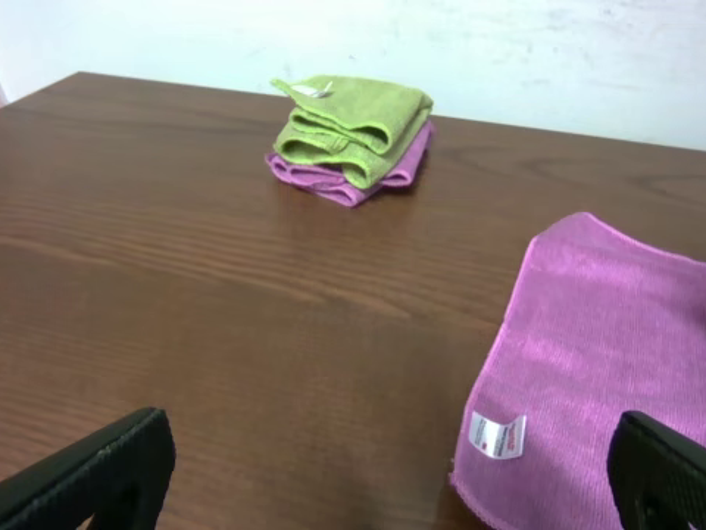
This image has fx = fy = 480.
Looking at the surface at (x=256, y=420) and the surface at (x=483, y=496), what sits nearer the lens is the surface at (x=483, y=496).
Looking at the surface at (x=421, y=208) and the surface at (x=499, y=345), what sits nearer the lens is the surface at (x=499, y=345).
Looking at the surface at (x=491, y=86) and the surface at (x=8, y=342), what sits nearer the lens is the surface at (x=8, y=342).
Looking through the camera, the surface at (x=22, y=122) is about 56.2cm away.
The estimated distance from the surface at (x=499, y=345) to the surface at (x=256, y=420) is 15.7cm.
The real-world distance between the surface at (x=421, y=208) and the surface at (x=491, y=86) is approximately 25.6cm.
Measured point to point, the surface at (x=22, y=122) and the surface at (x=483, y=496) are 61.2cm apart.
